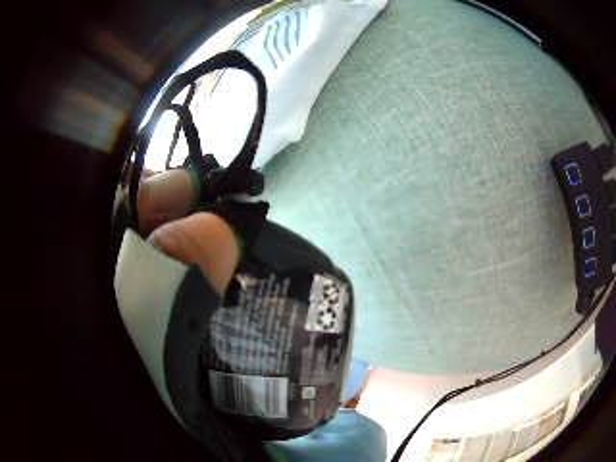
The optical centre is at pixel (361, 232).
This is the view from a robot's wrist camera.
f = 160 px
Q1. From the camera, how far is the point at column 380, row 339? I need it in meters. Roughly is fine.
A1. 0.20 meters

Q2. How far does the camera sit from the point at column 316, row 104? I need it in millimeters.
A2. 95 millimeters

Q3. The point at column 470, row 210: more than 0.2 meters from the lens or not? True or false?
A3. false

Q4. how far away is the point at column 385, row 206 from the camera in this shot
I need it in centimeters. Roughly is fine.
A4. 11 centimeters

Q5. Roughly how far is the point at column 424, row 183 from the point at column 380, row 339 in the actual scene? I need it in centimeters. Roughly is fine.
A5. 22 centimeters

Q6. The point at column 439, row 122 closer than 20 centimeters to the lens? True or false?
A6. true

